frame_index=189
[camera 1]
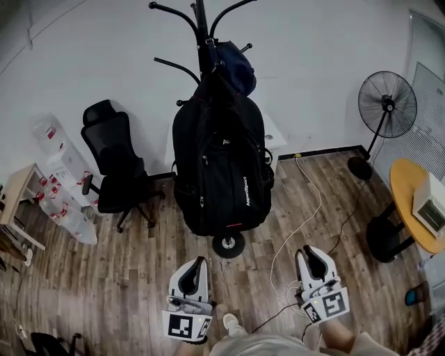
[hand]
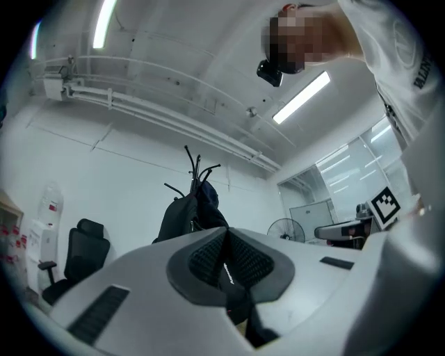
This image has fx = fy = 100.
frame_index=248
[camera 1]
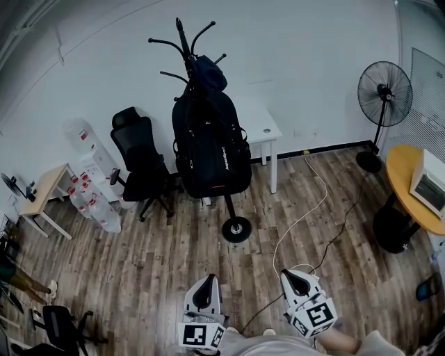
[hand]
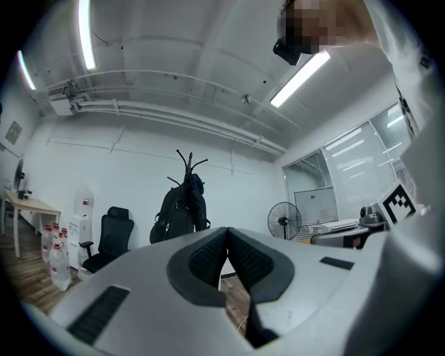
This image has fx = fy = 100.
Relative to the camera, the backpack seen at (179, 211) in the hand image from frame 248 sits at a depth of 1.9 feet.
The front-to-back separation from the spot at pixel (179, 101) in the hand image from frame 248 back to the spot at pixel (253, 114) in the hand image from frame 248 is 1.1 feet.
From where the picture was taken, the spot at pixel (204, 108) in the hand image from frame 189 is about 5.6 feet away.
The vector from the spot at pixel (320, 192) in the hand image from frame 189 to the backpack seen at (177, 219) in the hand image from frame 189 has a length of 8.3 feet.
